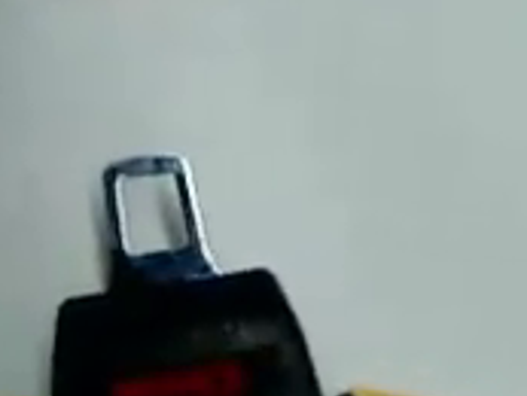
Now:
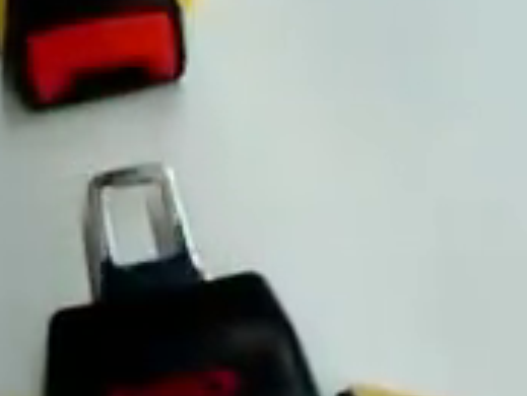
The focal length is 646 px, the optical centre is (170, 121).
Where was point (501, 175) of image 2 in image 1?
out of view
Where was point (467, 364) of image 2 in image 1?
[314, 70]
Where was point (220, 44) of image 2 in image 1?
out of view
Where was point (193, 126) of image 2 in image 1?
out of view
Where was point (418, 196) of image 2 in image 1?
out of view
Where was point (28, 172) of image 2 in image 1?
out of view
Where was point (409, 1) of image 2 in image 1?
out of view
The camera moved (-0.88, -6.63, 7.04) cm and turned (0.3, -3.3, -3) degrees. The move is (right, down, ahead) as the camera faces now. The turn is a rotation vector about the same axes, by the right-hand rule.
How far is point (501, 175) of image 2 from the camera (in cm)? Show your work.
Same point in image 1: out of view, so can't triangulate
Estimated depth ≈ 16.4 cm
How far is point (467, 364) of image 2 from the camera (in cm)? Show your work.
Same point in image 1: (314, 70)
Lens distortion: too large to triangulate
Estimated depth ≈ 12.6 cm
